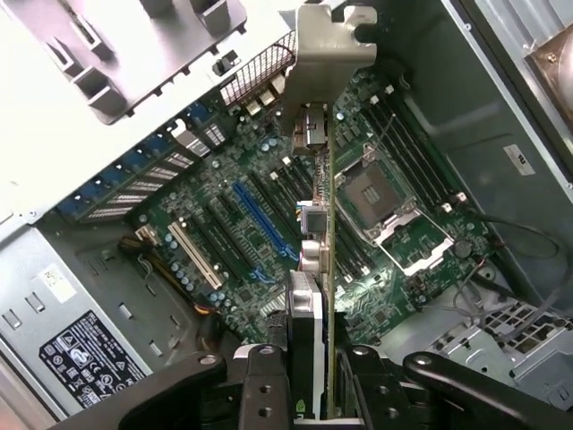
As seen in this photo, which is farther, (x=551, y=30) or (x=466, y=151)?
(x=551, y=30)

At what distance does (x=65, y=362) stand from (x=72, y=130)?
0.268m

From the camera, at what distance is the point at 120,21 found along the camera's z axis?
39.2 cm

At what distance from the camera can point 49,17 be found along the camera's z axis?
1.267ft

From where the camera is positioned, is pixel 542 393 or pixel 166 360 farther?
pixel 542 393

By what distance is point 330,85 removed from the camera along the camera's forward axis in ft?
0.405

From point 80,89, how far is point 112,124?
52 millimetres

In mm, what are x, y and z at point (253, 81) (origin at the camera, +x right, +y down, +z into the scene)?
(-31, -133, 338)

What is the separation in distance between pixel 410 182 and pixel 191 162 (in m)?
0.244

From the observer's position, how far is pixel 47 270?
0.805ft

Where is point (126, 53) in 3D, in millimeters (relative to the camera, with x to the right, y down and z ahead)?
(-179, -188, 395)

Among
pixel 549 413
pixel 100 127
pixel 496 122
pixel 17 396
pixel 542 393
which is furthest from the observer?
pixel 100 127

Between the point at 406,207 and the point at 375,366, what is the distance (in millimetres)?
324

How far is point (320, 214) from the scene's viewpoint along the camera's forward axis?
0.467 feet

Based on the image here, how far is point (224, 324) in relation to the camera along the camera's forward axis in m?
0.371

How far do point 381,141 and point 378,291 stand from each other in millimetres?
172

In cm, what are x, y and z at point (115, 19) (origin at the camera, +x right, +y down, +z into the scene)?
(-19.1, -22.5, 39.1)

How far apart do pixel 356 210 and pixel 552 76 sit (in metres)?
0.291

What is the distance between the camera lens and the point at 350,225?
0.401 meters

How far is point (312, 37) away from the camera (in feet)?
0.346

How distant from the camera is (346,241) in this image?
0.401 m

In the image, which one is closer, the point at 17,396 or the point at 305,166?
the point at 17,396

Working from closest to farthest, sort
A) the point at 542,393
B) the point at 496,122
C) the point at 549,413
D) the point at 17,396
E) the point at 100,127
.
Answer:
the point at 549,413
the point at 17,396
the point at 496,122
the point at 542,393
the point at 100,127
